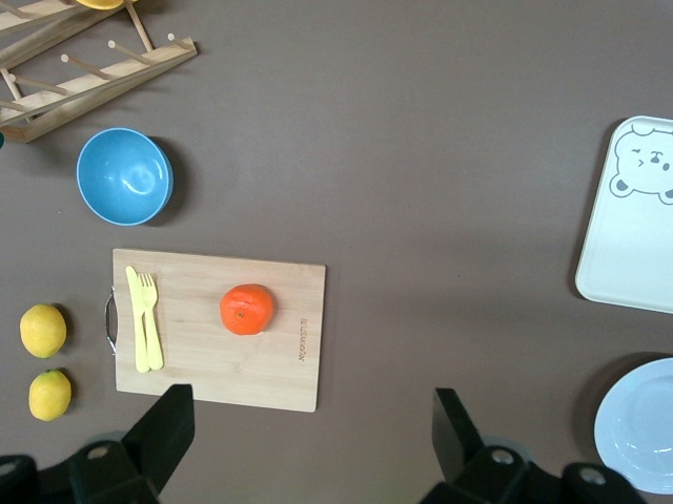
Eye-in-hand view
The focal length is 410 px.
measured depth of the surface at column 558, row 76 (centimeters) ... 56.1
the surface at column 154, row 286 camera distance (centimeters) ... 62.8
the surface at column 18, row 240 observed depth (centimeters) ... 64.6
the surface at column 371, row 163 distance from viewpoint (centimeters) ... 59.4
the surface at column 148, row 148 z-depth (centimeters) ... 57.4
